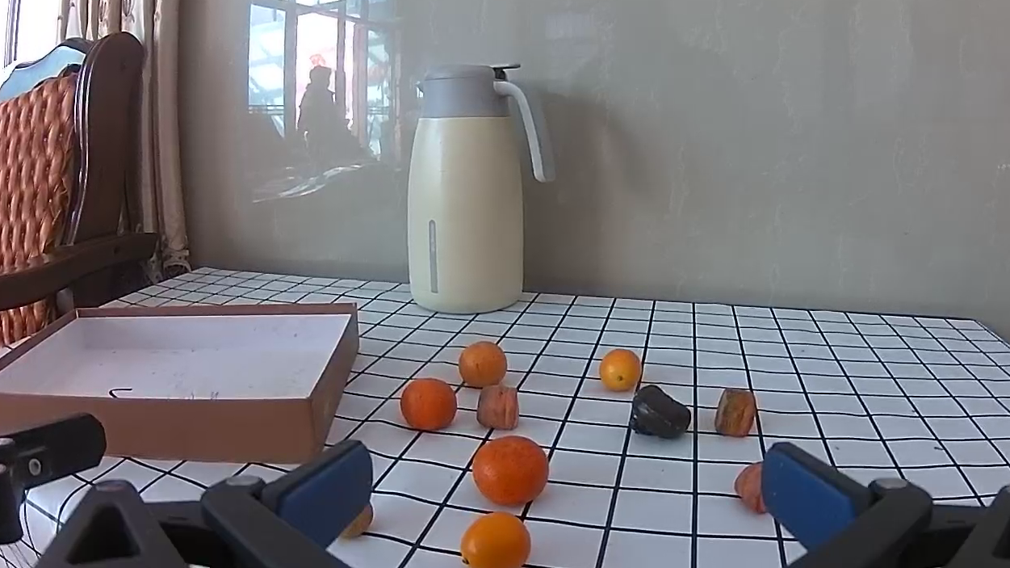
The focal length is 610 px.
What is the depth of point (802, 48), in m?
0.65
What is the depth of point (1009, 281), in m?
0.66
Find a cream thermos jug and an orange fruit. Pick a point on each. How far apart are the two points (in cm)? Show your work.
Cream thermos jug: pixel (464, 169), depth ≈ 62.7 cm
Orange fruit: pixel (509, 468), depth ≈ 32.1 cm
Gap in the image plane ≈ 24.8 cm
Depth gap = 62.7 - 32.1 = 30.6 cm
Total distance = √(gap in the image plane² + depth gap²) = √(24.8² + 30.6²) = 39.4 cm
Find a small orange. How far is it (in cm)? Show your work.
Pixel: (429, 406)
Edge pixels: (428, 377), (428, 430)
Size in pixels = 430 - 377 = 53 px
Actual size ≈ 3.7 cm
Distance = focal length × actual size / size in pixels = 610 × 3.7 / 53 = 42.6 cm
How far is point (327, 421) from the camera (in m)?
0.40
